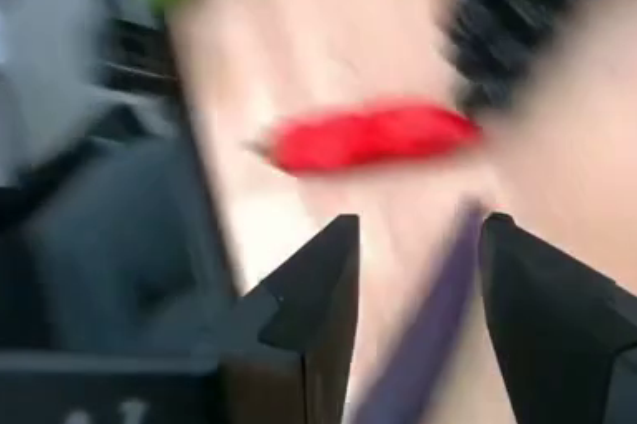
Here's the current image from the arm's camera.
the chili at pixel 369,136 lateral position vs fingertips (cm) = 1.5 left
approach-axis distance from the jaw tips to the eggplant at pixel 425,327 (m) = 0.125
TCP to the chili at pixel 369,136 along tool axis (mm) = 174
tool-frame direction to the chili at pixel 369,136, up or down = down
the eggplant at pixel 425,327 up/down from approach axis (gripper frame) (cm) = 12.7 down
